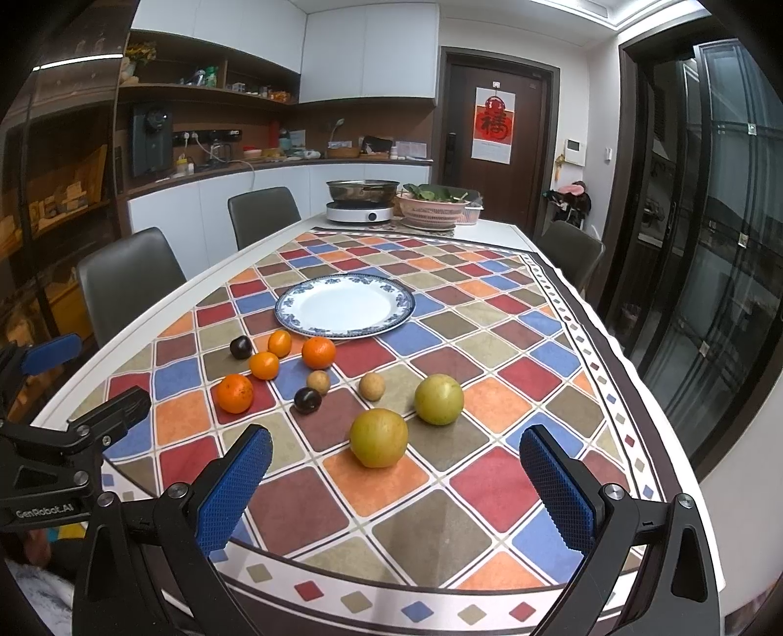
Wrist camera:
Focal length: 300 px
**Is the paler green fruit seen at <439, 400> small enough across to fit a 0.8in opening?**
No.

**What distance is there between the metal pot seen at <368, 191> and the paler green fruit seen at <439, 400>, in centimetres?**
82.1cm.

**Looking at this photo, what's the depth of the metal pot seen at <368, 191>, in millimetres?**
883mm.

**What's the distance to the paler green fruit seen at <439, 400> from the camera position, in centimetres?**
26.3cm.

